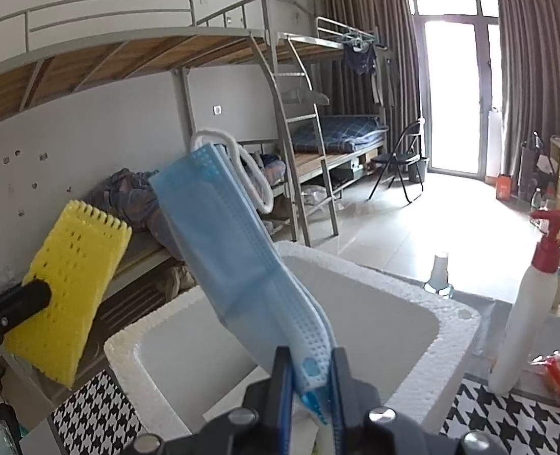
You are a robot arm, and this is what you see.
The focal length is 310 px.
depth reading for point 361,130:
3.20 metres.
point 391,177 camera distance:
3.26 metres.
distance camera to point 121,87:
1.98 metres.
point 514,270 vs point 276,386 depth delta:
1.49 metres.
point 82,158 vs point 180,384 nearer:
Point 180,384.
